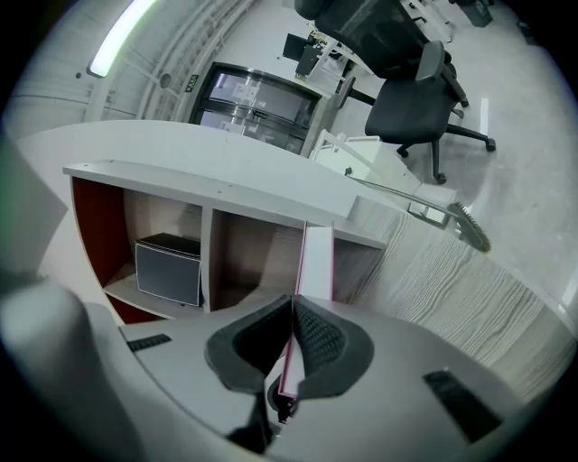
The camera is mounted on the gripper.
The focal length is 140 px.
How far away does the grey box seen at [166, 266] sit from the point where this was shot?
The camera's distance to the grey box seen at [166, 266] comes out to 6.4 inches.
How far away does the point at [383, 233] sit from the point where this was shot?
The camera's distance to the point at [383, 233] comes out to 8.5 inches.
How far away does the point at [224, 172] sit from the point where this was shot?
The camera's distance to the point at [224, 172] comes out to 9.0 inches.
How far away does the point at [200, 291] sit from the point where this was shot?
The camera's distance to the point at [200, 291] comes out to 7.2 inches.
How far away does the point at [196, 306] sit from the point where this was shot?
The camera's distance to the point at [196, 306] comes out to 7.0 inches.
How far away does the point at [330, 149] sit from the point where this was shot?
The camera's distance to the point at [330, 149] comes out to 32.2 inches.
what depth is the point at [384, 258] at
Looking through the camera, the point at [384, 258] is about 8.1 inches away.
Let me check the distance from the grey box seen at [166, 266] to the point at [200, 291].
The distance from the grey box seen at [166, 266] to the point at [200, 291] is 2.6 inches.
